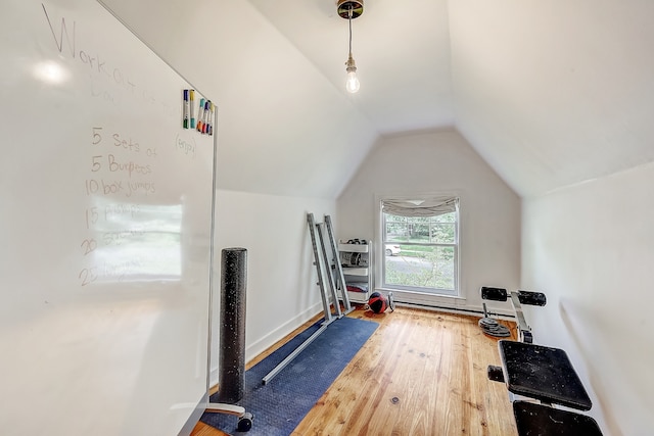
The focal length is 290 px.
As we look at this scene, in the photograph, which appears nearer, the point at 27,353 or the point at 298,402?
the point at 27,353

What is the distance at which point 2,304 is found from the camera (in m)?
0.58

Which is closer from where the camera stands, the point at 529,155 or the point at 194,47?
the point at 194,47

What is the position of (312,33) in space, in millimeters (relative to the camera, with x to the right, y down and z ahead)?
(-91, -1134, 1750)

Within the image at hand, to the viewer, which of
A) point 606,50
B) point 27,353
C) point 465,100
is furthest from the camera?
point 465,100

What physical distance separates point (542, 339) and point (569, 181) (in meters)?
1.39

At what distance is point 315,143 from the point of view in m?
2.93

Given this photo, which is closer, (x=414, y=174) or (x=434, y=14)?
(x=434, y=14)

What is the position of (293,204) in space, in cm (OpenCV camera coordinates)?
(-39, -16, 336)

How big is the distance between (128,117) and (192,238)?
0.61m

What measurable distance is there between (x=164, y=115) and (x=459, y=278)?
3866mm

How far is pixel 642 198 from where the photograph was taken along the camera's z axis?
0.96m

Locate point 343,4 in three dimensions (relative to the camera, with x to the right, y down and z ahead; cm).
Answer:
(9, -111, 148)

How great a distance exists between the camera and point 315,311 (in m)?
3.79

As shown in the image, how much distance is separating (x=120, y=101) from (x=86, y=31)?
19cm

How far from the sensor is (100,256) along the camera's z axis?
82 centimetres

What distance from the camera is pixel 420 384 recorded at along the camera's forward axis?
2.26 metres

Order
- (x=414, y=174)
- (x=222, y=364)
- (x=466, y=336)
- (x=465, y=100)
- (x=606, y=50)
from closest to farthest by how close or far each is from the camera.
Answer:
(x=606, y=50) < (x=222, y=364) < (x=465, y=100) < (x=466, y=336) < (x=414, y=174)

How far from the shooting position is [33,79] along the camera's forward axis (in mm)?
639

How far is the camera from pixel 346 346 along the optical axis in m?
2.88

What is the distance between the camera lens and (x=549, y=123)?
1390 millimetres

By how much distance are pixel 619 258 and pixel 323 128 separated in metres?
2.34

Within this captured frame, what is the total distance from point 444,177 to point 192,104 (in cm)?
339
